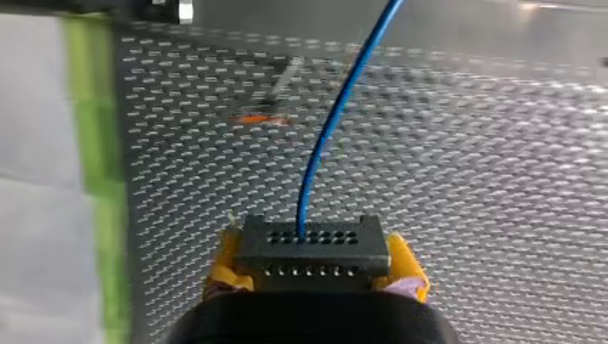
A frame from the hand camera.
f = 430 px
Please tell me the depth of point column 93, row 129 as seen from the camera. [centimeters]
Roughly 50.1 cm.

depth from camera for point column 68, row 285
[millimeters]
Approximately 630 mm.

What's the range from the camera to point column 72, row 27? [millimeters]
Estimated at 449 mm.

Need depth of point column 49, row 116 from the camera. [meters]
The depth is 0.500 m.

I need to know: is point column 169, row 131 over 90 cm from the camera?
Nope.

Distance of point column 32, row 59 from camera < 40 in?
Yep.

